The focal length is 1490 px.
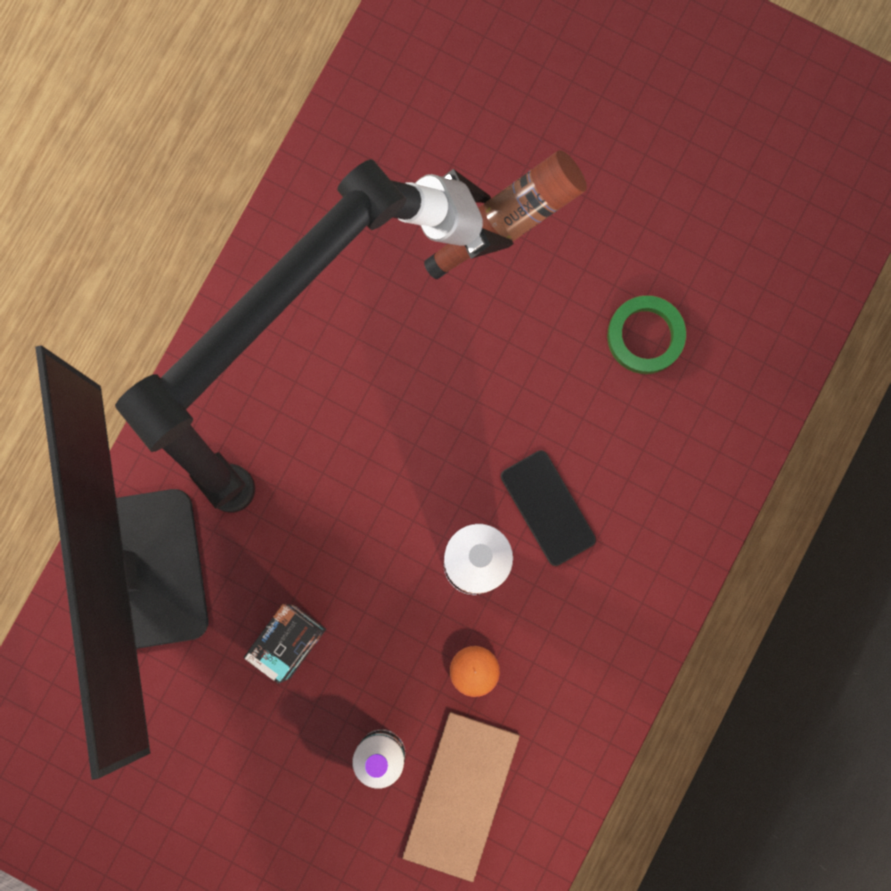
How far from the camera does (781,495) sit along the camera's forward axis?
9.929ft

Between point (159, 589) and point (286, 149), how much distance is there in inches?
26.72

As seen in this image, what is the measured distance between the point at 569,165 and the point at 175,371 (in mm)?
614

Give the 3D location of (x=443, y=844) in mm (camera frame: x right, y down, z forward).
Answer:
(-3, 561, 2093)

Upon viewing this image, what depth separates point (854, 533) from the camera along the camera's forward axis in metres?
2.706

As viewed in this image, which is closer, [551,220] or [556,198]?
[556,198]

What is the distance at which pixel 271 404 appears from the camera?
2.183 meters

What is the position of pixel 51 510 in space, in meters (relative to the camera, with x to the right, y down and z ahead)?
(-0.799, 0.133, 3.012)

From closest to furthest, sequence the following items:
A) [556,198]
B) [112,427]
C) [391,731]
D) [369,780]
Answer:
[556,198] → [369,780] → [391,731] → [112,427]

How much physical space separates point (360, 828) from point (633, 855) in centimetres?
100.1

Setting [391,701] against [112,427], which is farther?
[112,427]

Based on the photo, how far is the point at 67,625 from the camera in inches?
84.42

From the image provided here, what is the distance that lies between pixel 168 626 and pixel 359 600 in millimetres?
276

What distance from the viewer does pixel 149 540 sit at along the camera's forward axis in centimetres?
214.9

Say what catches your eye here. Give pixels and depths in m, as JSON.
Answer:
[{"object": "box", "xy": [284, 643], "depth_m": 1.979}]

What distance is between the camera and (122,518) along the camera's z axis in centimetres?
215.3

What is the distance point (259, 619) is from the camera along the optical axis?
2147 mm

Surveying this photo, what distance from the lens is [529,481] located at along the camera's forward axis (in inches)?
85.22
